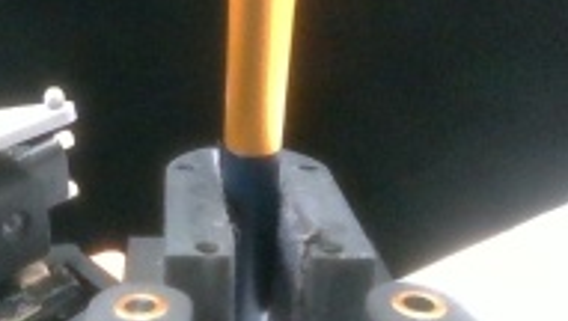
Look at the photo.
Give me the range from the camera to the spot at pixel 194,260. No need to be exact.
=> 7 cm
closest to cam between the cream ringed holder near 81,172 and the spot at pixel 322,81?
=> no cream ringed holder in view
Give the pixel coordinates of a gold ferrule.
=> 263,25
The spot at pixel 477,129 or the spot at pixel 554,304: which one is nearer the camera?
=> the spot at pixel 554,304
